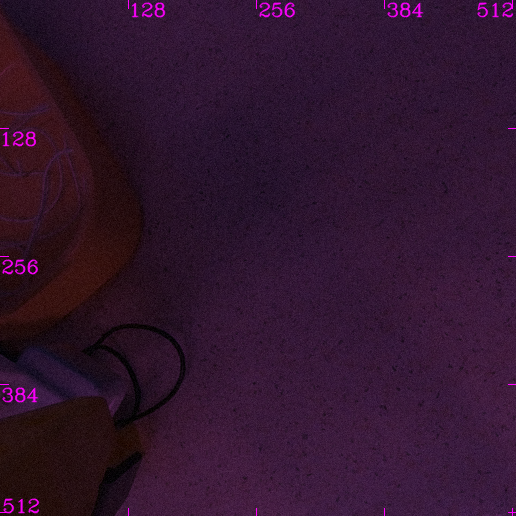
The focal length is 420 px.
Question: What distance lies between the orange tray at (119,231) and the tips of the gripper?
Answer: Something like 220 mm.

